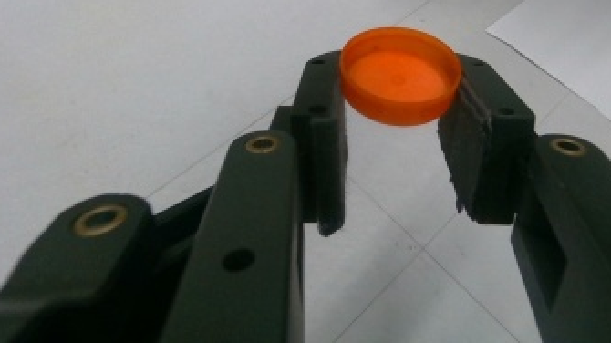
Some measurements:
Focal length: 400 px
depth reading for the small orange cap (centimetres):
10.8
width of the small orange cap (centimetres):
3.1
